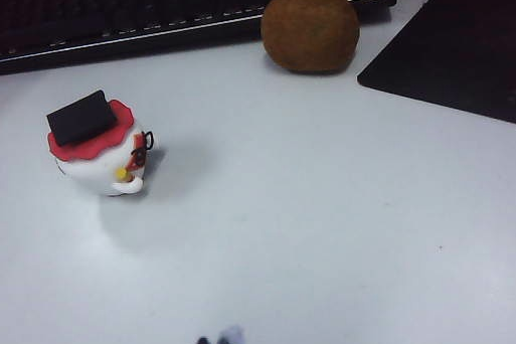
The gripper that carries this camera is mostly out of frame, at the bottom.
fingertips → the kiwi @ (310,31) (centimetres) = 25.6
